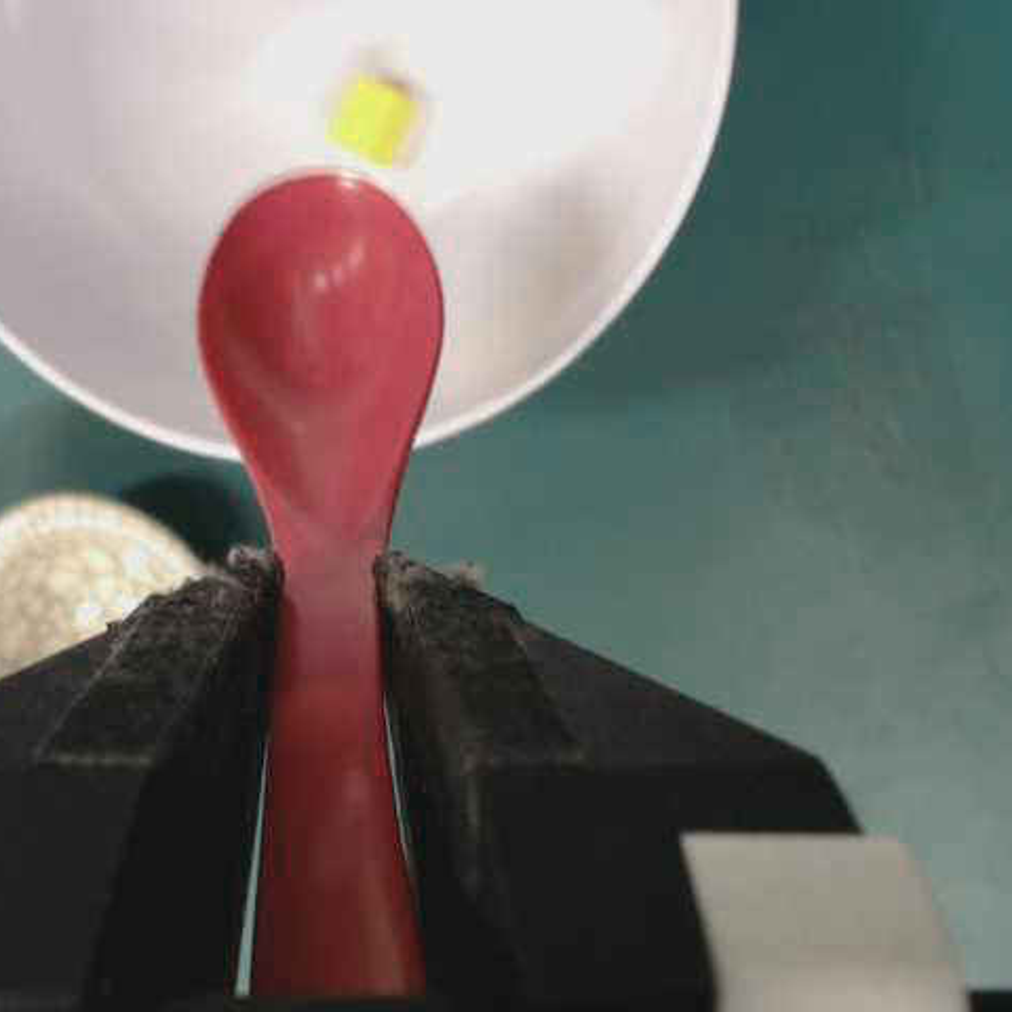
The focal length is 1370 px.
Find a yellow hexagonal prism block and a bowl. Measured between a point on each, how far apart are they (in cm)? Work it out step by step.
Yellow hexagonal prism block: pixel (376, 117), depth ≈ 27.6 cm
Bowl: pixel (22, 192), depth ≈ 27.1 cm
Gap in the image plane ≈ 7.2 cm
Depth gap = 27.6 - 27.1 = 0.5 cm
Total distance = sqrt(gap in the image plane^2 + depth gap^2) = sqrt(7.2^2 + 0.5^2) = 7.2 cm
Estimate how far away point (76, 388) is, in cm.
25.8
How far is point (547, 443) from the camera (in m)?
0.33
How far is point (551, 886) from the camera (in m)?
0.08
